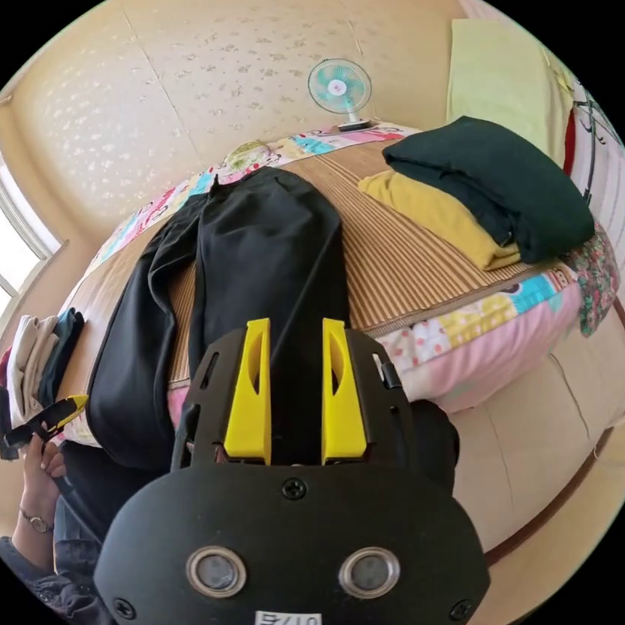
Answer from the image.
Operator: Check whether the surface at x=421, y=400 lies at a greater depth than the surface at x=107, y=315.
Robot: no
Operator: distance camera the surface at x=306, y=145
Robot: approximately 76.1 cm
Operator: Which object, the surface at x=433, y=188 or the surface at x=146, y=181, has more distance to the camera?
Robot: the surface at x=146, y=181
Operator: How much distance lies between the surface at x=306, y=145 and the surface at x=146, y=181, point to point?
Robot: approximately 101.1 cm
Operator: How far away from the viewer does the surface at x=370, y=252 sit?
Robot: approximately 24.4 cm
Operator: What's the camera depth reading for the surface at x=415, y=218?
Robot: approximately 26.3 cm
